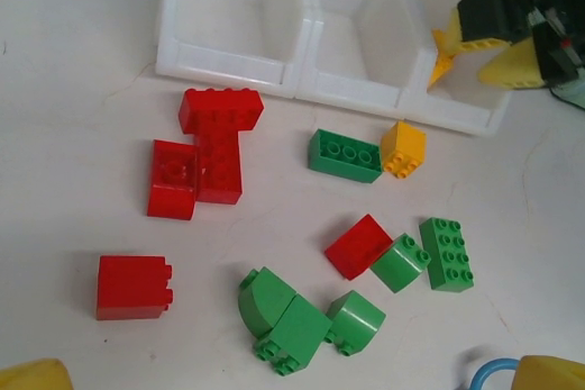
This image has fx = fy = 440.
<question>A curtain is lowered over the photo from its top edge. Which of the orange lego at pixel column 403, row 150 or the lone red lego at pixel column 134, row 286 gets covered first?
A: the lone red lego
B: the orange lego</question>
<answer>B</answer>
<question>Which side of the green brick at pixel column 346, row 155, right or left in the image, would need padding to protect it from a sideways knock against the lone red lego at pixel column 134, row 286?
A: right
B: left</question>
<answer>B</answer>
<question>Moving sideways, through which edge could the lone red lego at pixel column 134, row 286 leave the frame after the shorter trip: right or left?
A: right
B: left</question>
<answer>B</answer>
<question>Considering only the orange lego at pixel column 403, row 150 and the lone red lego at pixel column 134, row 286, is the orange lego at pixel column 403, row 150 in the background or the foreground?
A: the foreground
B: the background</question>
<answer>B</answer>
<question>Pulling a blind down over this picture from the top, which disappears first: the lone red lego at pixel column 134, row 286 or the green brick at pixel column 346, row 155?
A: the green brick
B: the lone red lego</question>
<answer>A</answer>
